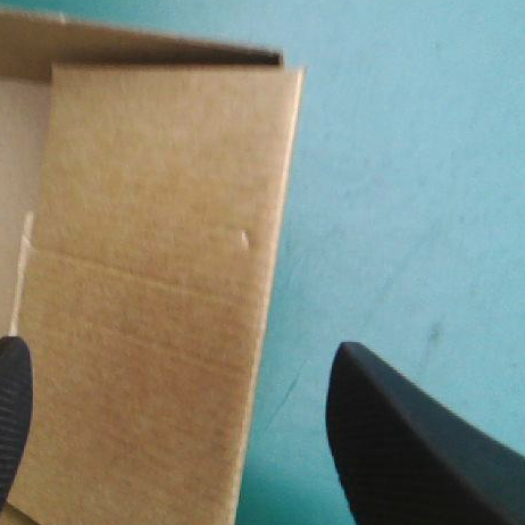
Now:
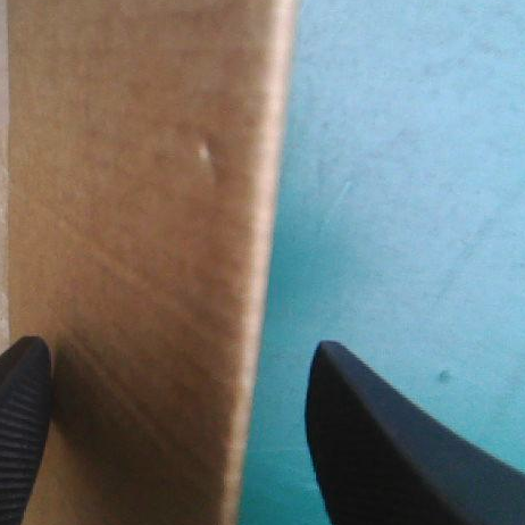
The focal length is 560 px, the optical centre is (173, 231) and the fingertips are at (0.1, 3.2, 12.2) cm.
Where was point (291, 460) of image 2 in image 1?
[275, 441]
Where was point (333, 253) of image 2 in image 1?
[298, 298]
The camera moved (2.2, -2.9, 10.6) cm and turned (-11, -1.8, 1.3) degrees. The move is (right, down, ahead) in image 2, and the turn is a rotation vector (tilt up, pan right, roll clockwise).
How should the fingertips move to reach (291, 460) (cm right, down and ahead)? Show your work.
Match in image 1: (275, 441)
Lens distortion: small
With the camera's turn undone = (275, 441) rotated by (11, 1.8, -1.3) degrees = (291, 324)
Parallax in y = 324 - 460 = -136 px
Pixels from centre = 324 - 231 = 93 px
Depth = (focal length * move down - pixels from centre * move ahead) / parallax = (560 * (-2.9) - 93 * 10.6) / (-136) = (-1624 - 985.8) / (-136) = -2609.8 / (-136) = 19.2 cm
Right of the camera = (x - centre x) * depth / focal length = (291 - 173) * 19.2 / 560 = 4.0 cm
Down from the camera = (y - centre y) * depth / focal length = (460 - 231) * 19.2 / 560 = 7.9 cm
From the fingertips = (right, down, depth) - fingertips = (4.0, 7.9, 19.2) - (0.1, 3.2, 12.2) = (3.9, 4.7, 7.0) cm
Would the fingertips close on that exact spot? no
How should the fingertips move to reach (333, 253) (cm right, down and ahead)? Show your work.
Match in image 1: (298, 298)
Lens distortion: small
With the camera's turn undone = (298, 298) rotated by (11, 1.8, -1.3) degrees = (316, 187)
Parallax in y = 187 - 253 = -66 px
Pixels from centre = 187 - 231 = -44 px
Depth = (focal length * move down - pixels from centre * move ahead) / parallax = (560 * (-2.9) - (-44) * 10.6) / (-66) = (-1624 - (-466.4)) / (-66) = -1157.6 / (-66) = 17.5 cm
Right of the camera = (x - centre x) * depth / focal length = (333 - 173) * 17.5 / 560 = 5.0 cm
Down from the camera = (y - centre y) * depth / focal length = (253 - 231) * 17.5 / 560 = 0.7 cm
From the fingertips = (right, down, depth) - fingertips = (5.0, 0.7, 17.5) - (0.1, 3.2, 12.2) = (4.9, -2.5, 5.3) cm
Would the fingertips close on that exact spot? no
